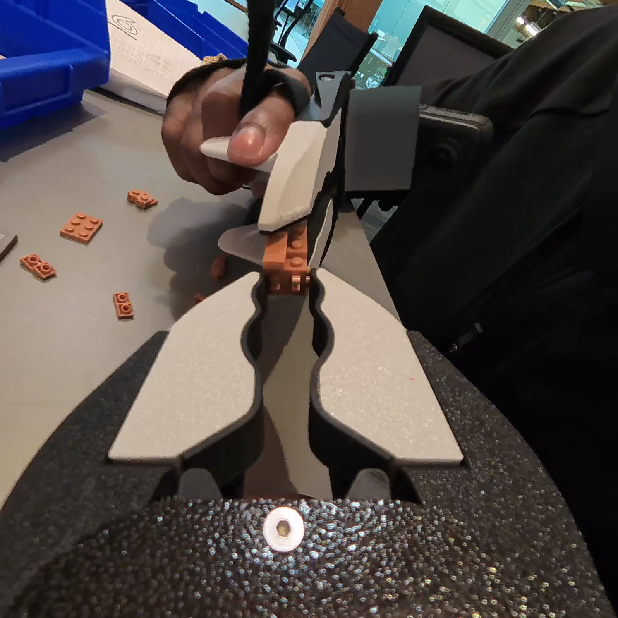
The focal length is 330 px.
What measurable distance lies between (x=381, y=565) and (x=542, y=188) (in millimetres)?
291

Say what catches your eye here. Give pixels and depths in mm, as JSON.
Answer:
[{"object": "bench", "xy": [20, 356], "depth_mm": 144}]

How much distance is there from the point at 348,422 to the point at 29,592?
0.054m

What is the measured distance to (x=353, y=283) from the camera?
32.9 cm

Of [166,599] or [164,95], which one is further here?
[164,95]

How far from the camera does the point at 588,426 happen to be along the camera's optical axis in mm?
198

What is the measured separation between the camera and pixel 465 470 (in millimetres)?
64

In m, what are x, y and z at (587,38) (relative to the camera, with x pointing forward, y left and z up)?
(0.275, -0.218, 0.215)

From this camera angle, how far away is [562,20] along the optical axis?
299 millimetres

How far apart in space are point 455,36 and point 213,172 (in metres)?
0.805

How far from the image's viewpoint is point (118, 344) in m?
0.171

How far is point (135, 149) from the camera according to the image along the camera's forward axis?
29.8 centimetres

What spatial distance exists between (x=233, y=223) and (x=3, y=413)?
0.215 m

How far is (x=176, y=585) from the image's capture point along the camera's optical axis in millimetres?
43

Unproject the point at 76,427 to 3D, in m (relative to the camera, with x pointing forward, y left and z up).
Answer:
(0.065, 0.048, -0.024)

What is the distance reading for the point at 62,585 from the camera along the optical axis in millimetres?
42
